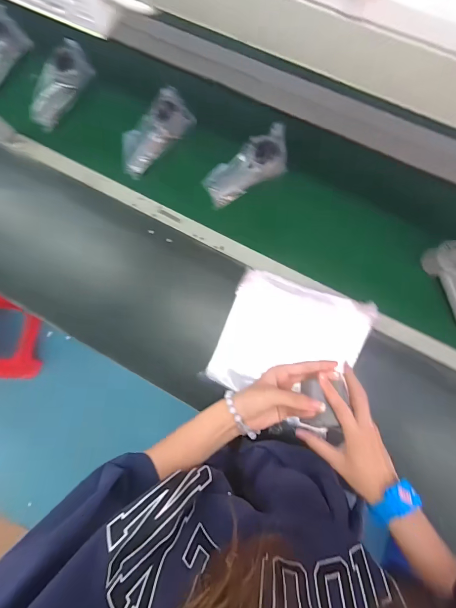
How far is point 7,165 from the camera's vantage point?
710 mm

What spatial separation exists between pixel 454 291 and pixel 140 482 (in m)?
0.60

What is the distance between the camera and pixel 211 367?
62.1cm

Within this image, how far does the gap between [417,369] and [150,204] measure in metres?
0.68

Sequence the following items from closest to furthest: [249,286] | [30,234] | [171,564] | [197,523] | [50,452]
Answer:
1. [171,564]
2. [197,523]
3. [249,286]
4. [30,234]
5. [50,452]

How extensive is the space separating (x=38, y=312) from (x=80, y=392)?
817 mm

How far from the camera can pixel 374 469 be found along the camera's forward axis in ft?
1.24

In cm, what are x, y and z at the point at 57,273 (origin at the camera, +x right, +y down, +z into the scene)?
(-43.2, -7.7, 80.4)

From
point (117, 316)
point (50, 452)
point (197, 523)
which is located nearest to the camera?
point (197, 523)

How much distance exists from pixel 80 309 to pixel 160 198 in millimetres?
401

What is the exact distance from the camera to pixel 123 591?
0.815ft

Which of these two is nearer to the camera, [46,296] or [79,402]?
[46,296]

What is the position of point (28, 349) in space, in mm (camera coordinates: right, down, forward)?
(-798, 181, 1268)

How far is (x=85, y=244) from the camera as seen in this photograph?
2.721 feet

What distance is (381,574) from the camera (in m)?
0.29

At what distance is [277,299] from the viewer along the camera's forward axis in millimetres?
604

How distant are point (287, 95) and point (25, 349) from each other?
4.152 ft

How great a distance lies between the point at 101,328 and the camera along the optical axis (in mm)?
899

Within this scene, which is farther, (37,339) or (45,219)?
(37,339)

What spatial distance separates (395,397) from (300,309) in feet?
1.09

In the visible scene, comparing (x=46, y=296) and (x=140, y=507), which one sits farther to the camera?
(x=46, y=296)

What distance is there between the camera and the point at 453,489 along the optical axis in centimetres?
62.6

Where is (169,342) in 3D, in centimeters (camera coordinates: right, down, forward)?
(-18.5, 12.3, 100.2)
